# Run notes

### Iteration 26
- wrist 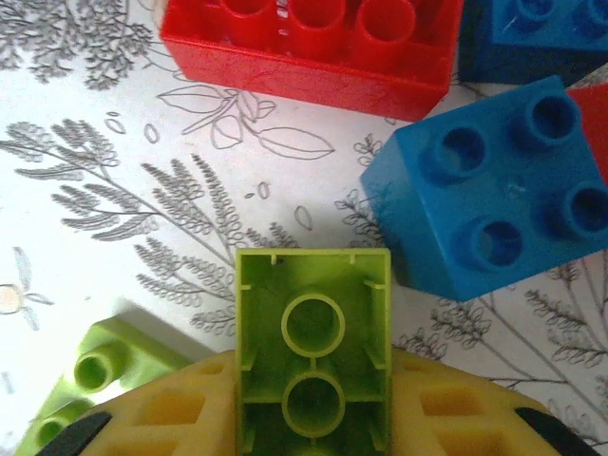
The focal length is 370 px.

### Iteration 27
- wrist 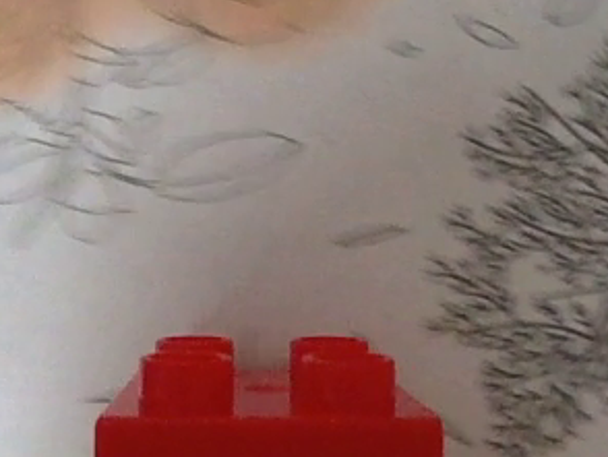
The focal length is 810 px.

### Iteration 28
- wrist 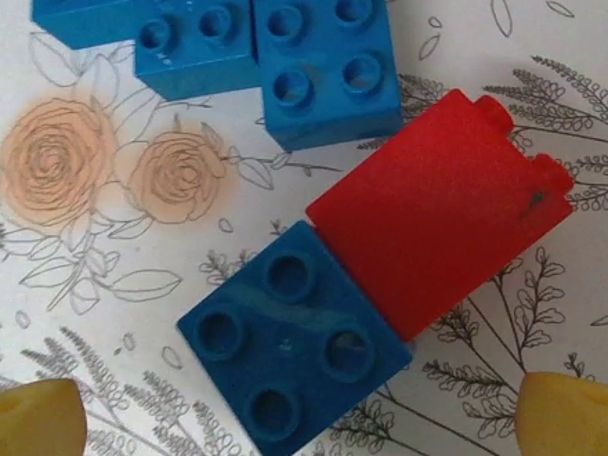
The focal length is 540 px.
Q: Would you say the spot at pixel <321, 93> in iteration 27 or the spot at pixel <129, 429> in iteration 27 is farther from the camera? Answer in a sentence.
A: I think the spot at pixel <321, 93> in iteration 27.
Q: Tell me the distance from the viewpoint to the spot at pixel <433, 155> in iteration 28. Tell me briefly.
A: 10.2 centimetres, roughly.
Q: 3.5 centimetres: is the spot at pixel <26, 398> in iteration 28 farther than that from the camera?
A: Yep
